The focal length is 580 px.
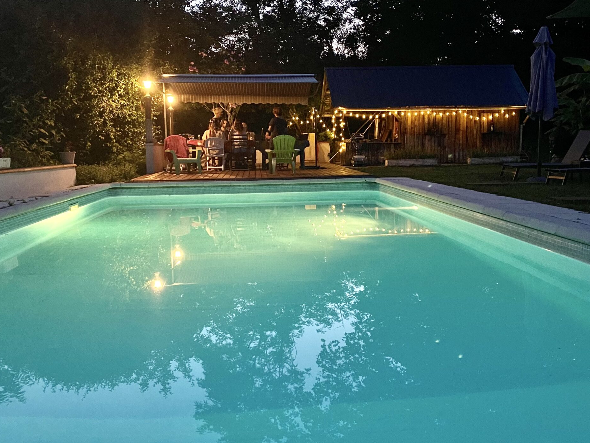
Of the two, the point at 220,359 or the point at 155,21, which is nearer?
the point at 220,359

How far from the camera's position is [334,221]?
8.33 metres

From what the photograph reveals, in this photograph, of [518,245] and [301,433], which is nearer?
[301,433]

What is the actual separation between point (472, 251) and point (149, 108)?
9.94 metres

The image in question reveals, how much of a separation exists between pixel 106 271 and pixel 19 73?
1000 cm

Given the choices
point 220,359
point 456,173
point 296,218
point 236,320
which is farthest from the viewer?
point 456,173

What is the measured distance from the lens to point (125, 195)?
1101 cm

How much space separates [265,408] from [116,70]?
13778 millimetres

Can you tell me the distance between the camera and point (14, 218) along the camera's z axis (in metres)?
7.33

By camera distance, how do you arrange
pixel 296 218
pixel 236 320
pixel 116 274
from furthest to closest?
pixel 296 218, pixel 116 274, pixel 236 320

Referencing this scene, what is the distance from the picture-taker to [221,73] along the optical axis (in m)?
23.0

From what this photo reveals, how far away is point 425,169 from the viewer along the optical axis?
646 inches

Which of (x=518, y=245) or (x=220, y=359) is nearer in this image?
(x=220, y=359)

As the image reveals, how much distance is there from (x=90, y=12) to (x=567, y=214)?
13124mm

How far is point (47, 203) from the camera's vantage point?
831cm

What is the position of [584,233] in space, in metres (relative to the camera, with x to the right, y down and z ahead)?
(2.39, 0.10, 4.83)

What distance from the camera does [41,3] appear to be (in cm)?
1499

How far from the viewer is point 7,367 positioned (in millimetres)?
3101

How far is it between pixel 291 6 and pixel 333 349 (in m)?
29.7

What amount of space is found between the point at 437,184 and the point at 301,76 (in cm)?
604

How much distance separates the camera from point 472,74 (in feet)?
70.1

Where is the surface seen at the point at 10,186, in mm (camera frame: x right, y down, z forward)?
(-4784, -587, 9786)

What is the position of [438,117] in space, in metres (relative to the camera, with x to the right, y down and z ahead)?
(4.96, -3.60, 20.22)
